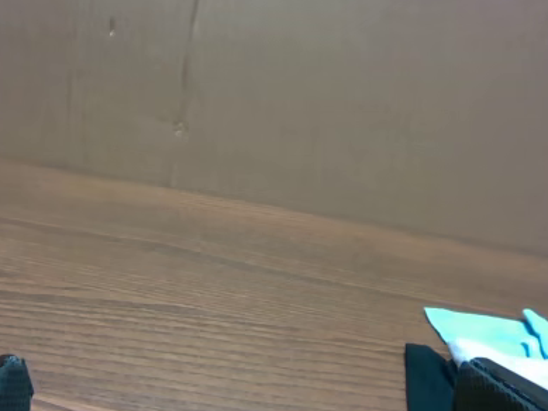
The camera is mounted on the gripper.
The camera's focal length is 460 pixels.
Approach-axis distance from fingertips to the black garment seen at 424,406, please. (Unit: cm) 18.3 cm
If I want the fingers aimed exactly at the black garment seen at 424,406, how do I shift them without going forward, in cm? Right 13.9 cm; down 20.6 cm
